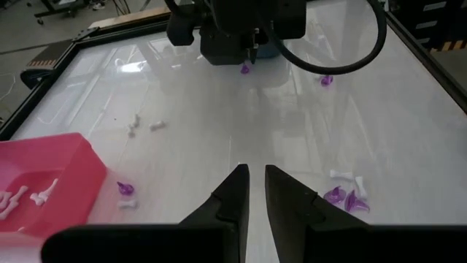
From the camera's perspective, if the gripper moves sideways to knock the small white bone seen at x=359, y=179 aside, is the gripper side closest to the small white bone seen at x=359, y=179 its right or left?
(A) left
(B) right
B
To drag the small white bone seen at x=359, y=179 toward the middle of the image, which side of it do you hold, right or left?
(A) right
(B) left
B
